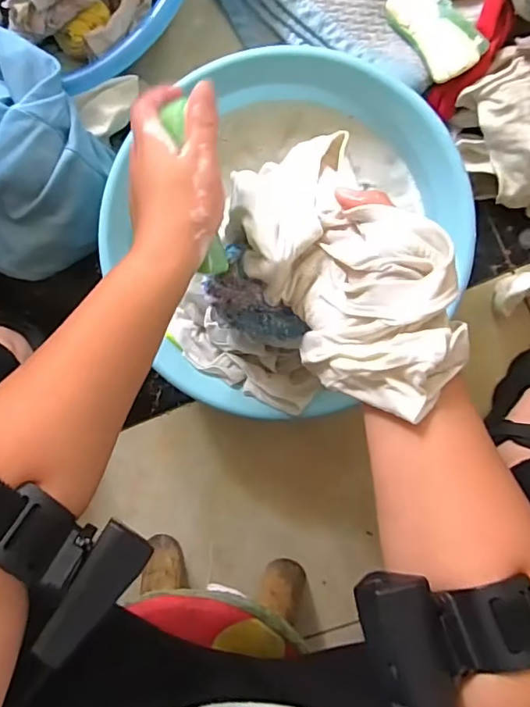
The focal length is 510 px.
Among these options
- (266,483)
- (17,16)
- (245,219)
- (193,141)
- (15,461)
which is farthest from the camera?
(266,483)

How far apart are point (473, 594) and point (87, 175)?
455 mm

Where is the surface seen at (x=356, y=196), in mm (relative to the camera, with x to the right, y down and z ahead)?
(53, -96, 310)

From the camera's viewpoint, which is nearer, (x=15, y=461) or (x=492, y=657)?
(x=15, y=461)

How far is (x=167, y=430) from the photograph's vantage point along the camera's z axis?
0.635 metres

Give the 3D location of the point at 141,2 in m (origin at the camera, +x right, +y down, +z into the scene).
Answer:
(-0.133, -0.376, 0.505)

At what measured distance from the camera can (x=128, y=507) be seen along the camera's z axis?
0.633 metres

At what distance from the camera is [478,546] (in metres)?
0.285

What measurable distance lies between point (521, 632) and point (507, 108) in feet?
1.465

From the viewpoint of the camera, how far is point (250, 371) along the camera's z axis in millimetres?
521

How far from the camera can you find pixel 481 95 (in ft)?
1.675

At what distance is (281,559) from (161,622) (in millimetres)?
216

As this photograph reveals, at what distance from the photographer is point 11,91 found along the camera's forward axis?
44.3cm

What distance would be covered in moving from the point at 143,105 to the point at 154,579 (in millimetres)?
488

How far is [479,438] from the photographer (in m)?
0.308

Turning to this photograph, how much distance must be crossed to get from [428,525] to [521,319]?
1.327ft

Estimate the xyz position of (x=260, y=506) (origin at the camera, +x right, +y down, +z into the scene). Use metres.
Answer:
(-0.010, 0.186, 0.654)

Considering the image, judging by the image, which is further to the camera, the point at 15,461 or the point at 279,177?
the point at 279,177

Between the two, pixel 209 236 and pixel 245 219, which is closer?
pixel 209 236

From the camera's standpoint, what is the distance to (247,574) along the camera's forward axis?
665 millimetres

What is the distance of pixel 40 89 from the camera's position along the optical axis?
0.446 m

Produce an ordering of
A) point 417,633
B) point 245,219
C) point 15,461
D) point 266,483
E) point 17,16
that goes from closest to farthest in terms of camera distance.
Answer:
1. point 15,461
2. point 417,633
3. point 245,219
4. point 17,16
5. point 266,483

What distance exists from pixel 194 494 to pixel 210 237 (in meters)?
0.424
